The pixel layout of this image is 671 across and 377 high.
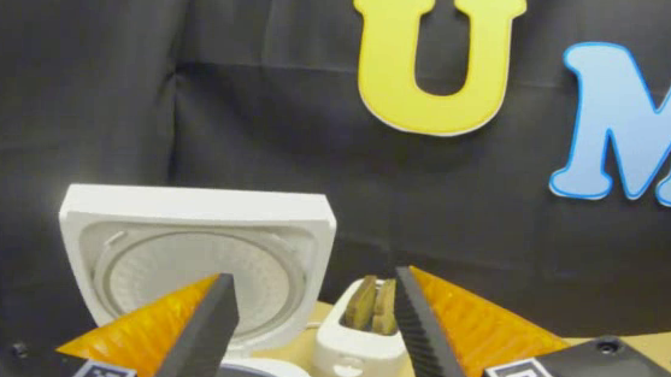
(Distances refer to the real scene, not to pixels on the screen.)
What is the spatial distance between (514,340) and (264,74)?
2.875ft

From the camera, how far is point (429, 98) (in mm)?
722

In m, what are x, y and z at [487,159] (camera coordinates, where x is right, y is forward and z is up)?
(0.294, 0.705, 0.053)

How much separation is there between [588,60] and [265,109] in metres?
0.718

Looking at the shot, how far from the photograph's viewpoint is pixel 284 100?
86.0 cm

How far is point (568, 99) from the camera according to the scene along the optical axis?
61.2 centimetres

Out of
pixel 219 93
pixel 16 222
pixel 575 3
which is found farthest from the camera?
pixel 219 93

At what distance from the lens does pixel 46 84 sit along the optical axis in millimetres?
645

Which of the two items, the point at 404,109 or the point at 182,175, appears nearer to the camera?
the point at 404,109

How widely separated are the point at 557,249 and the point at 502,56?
44.8 centimetres

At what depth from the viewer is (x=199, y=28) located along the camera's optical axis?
3.005 ft

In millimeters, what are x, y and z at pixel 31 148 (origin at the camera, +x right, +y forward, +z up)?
(-666, 656, 60)

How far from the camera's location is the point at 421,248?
0.803 metres

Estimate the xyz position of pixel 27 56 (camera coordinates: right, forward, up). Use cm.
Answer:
(-66.2, 58.2, 28.1)

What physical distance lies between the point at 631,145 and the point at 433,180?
40.8cm

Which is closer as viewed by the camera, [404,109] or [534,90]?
[534,90]

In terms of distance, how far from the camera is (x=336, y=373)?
0.533 meters

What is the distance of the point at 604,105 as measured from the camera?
570 mm

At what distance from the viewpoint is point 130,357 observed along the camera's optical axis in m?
0.094

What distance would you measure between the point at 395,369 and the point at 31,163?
2.771ft

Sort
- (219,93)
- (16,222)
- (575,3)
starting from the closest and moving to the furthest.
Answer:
(575,3)
(16,222)
(219,93)

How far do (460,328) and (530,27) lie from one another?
718 mm
